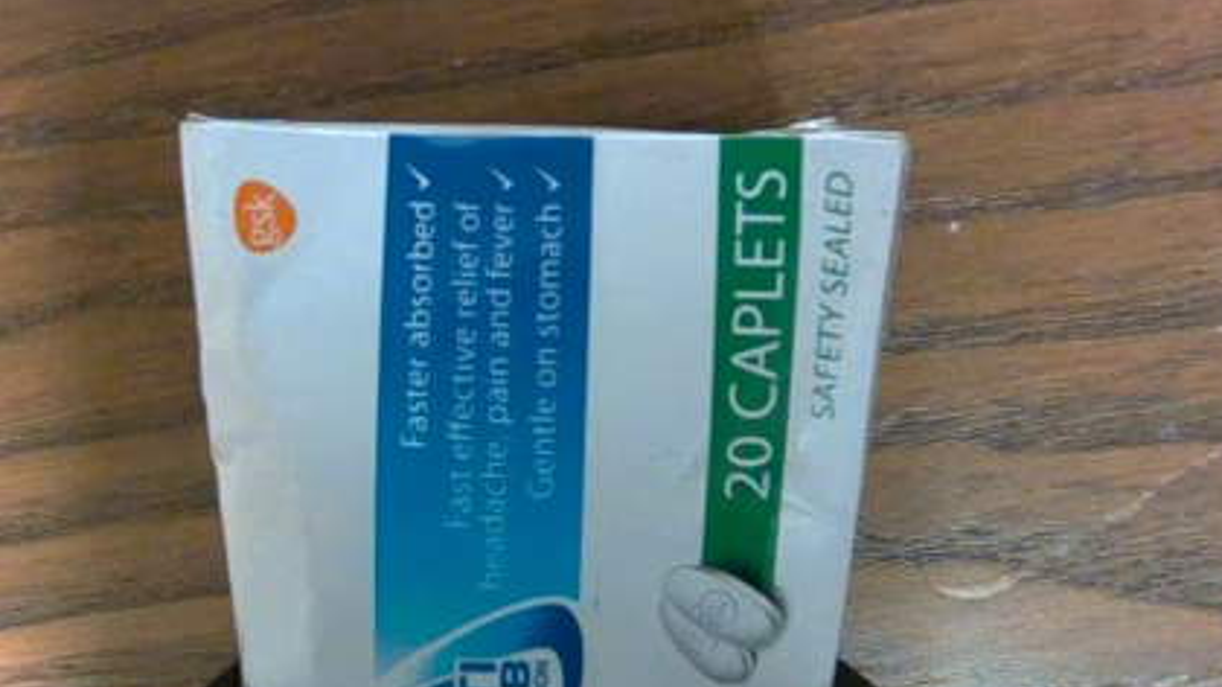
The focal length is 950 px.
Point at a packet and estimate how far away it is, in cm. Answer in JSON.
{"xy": [545, 318], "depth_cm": 6.9}
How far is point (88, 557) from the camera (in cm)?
10.4
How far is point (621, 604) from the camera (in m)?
0.072
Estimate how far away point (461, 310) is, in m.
0.069
